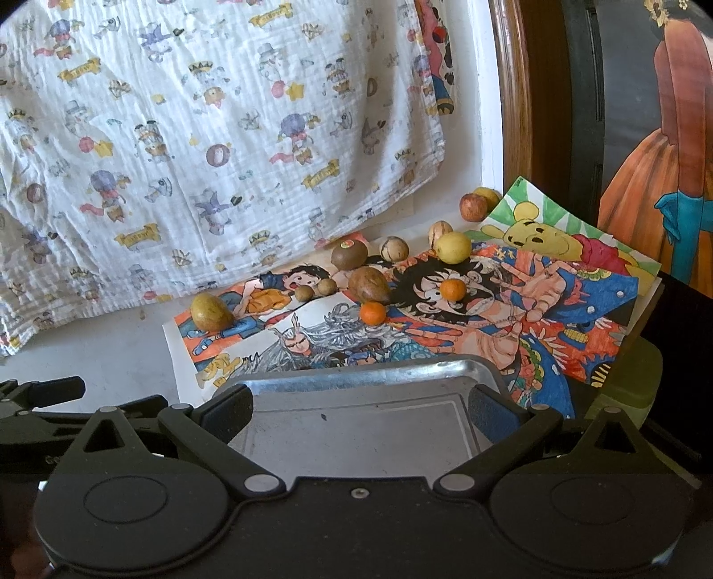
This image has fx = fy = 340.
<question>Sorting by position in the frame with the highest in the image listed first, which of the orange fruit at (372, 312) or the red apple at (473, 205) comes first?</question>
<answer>the red apple</answer>
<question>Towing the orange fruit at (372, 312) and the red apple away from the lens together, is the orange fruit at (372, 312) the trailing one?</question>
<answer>yes</answer>
